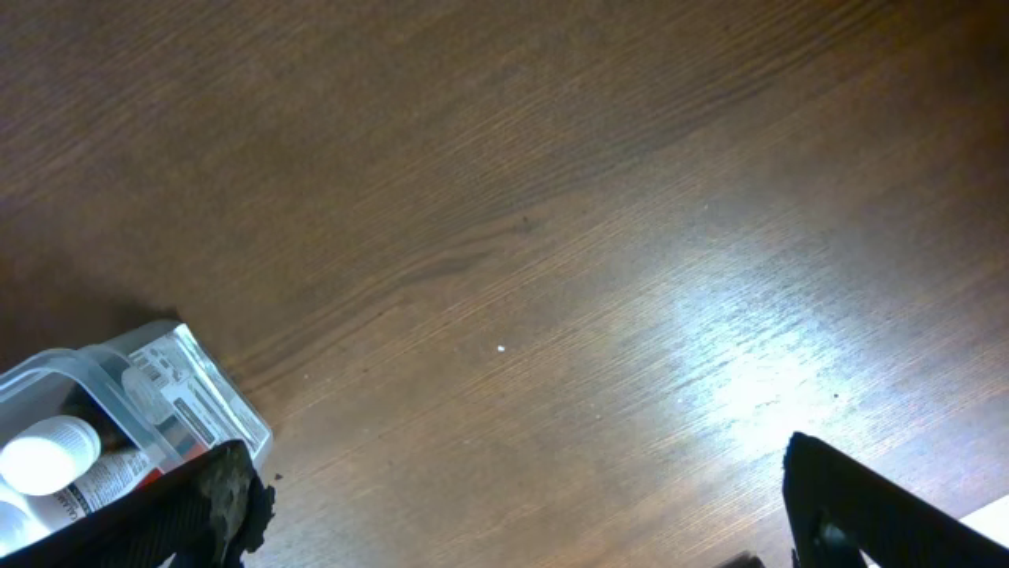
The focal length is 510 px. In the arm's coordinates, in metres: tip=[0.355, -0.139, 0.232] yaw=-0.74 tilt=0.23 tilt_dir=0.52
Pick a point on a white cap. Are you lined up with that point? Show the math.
White cap: at (54, 450)
Spot straight below the gripper: (475, 257)
Offset right in the image ≈ -0.186 m
Offset up in the image ≈ -0.064 m
Image right, in the arm's axes = (cos(yaw), sin(yaw)) = (cos(-0.74), sin(-0.74)) = (0.738, -0.674)
Image up, in the arm's axes = (-sin(yaw), cos(yaw)) = (0.674, 0.738)
Move = offset right × image right + offset up × image up = -0.186 × (0.738, -0.674) + (-0.064) × (0.674, 0.738) = (-0.180, 0.078) m
New position = tip + move = (0.355, -0.139) + (-0.180, 0.078) = (0.175, -0.061) m
Length of the move = √((-0.180)² + 0.078²) = 0.196 m
Lined up (within 0.02 m)? 0.196 ≥ 0.02, so no
